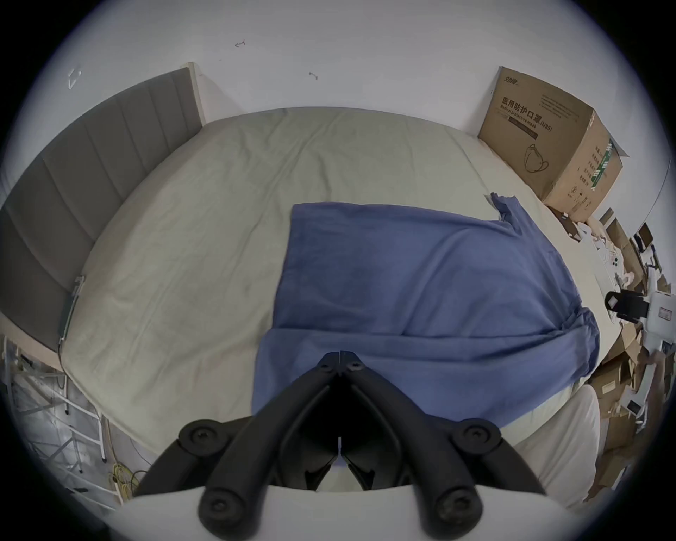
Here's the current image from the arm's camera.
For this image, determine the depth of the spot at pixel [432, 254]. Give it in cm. 26.7
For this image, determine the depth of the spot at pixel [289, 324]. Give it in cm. 20.4
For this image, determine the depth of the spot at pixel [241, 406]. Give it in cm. 15.3
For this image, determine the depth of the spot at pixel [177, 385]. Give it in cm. 15.2
